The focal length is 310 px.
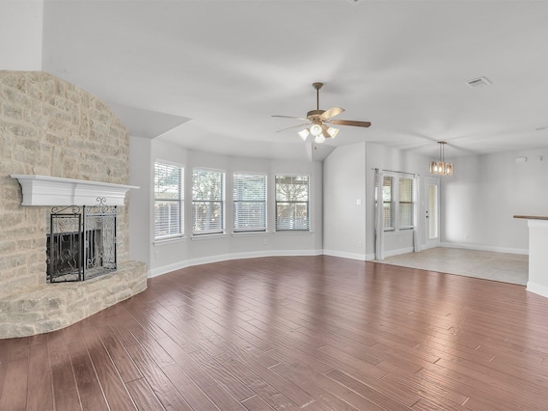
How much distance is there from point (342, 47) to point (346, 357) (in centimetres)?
274

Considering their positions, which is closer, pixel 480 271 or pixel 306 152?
pixel 480 271

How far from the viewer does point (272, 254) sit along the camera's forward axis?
772cm

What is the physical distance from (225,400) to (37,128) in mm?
3516

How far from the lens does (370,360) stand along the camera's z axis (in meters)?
2.51

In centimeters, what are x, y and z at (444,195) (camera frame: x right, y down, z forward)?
(525, -31, 925)

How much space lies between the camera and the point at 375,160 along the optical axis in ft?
23.4

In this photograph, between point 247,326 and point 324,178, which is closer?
point 247,326

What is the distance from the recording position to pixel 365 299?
13.6 feet

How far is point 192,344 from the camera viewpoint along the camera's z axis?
112 inches

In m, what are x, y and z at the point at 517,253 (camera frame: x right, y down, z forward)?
(6.36, 1.25, 7.77)

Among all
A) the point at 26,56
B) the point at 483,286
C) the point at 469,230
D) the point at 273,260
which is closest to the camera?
the point at 26,56

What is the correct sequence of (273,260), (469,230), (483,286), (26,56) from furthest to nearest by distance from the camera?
(469,230) → (273,260) → (483,286) → (26,56)

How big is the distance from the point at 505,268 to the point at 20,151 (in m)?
8.04

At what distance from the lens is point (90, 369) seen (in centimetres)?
244

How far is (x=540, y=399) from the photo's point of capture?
6.40 ft

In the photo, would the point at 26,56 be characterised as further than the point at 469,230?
No

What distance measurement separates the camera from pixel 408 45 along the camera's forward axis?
108 inches

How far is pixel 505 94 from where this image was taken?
152 inches

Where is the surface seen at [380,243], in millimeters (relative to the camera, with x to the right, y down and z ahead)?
(2489, 888, 7052)

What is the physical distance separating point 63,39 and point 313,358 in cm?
351

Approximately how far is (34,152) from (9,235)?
0.94m

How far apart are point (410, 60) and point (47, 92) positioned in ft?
13.3
